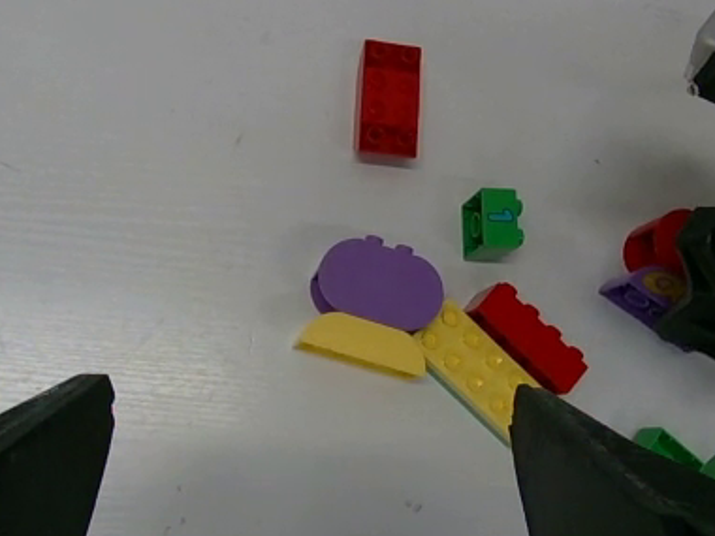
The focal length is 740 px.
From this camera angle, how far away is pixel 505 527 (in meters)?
0.38

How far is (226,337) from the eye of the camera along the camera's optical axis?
0.37 meters

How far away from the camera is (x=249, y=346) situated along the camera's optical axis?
374 mm

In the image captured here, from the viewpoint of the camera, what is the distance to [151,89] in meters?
0.39

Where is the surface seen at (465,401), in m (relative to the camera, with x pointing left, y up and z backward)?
(-0.055, -0.069, -0.379)

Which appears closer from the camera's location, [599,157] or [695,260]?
[695,260]

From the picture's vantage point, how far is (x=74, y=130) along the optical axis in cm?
38.0

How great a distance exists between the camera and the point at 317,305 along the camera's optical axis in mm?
381

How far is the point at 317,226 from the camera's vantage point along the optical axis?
0.40 metres

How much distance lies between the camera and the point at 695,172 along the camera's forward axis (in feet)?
1.48

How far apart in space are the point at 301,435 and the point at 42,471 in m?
0.26

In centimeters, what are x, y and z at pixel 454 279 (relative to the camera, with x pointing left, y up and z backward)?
(-5.2, -0.7, -40.4)

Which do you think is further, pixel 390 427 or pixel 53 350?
pixel 390 427

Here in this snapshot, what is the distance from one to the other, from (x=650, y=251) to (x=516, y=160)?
8.8cm

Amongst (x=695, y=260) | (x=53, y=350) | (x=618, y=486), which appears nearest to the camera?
(x=618, y=486)

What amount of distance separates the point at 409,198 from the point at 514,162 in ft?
0.22

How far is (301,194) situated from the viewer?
0.40 metres

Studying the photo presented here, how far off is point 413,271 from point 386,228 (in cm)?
4.4

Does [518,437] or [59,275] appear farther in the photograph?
[59,275]

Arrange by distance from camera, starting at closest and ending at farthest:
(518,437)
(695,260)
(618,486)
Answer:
(618,486) → (518,437) → (695,260)

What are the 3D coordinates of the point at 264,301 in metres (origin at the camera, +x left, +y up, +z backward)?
(0.048, -0.018, -0.381)

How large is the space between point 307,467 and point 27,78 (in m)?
0.25

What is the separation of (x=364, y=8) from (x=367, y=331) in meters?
0.19
